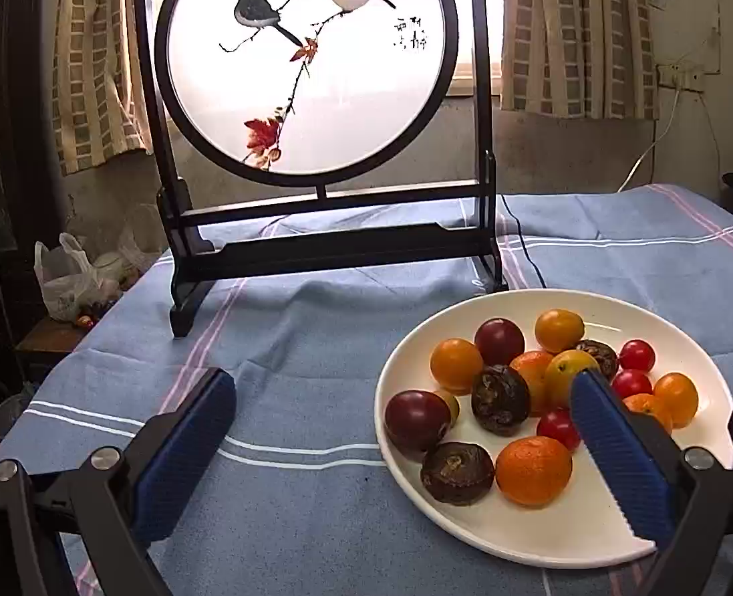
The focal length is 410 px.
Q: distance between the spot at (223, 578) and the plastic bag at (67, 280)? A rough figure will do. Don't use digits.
forty-three inches
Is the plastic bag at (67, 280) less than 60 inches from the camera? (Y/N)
Y
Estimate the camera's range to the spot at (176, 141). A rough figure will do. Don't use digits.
forty-four inches
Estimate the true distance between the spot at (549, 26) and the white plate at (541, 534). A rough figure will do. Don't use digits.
thirty-seven inches
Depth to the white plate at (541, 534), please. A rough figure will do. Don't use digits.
seven inches
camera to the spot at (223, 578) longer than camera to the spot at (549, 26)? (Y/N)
N
